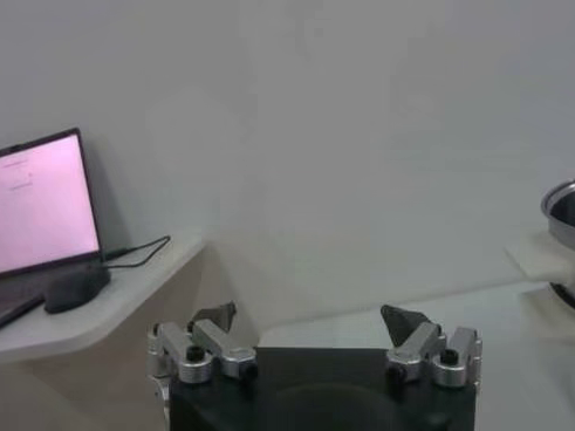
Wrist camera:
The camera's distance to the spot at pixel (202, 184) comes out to 71 cm.
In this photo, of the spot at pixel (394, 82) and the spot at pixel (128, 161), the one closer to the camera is the spot at pixel (394, 82).
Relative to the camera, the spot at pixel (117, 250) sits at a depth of 75 cm.
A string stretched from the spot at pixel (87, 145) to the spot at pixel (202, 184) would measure 23 cm.
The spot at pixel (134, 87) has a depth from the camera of 69 cm.
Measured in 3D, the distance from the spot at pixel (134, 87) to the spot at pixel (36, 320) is 42 cm.
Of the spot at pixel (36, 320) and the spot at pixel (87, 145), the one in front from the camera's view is the spot at pixel (36, 320).
